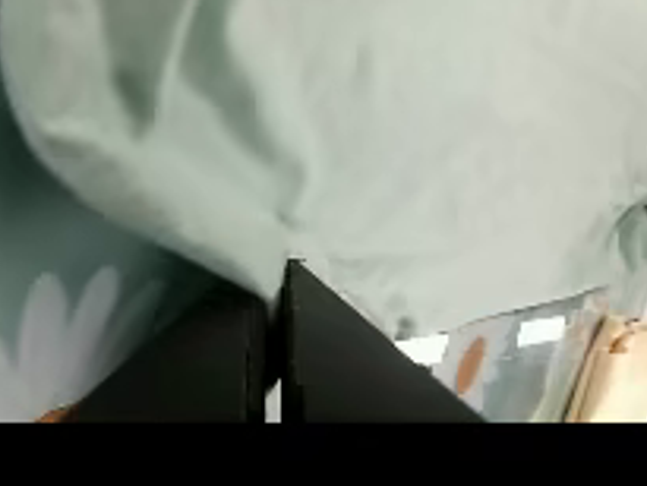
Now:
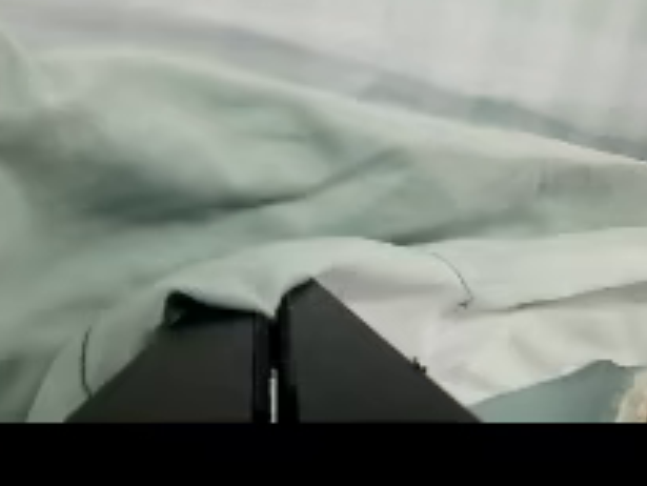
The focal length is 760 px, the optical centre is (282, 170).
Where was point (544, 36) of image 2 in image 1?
out of view
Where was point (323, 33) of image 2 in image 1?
out of view
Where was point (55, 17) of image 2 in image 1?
out of view
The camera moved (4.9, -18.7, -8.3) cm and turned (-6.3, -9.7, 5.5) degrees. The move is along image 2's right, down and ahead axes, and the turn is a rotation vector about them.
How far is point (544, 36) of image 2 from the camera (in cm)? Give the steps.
Match in image 1: out of view, so can't triangulate
Depth ≈ 38.1 cm
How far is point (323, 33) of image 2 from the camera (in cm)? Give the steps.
Match in image 1: out of view, so can't triangulate
Depth ≈ 28.0 cm
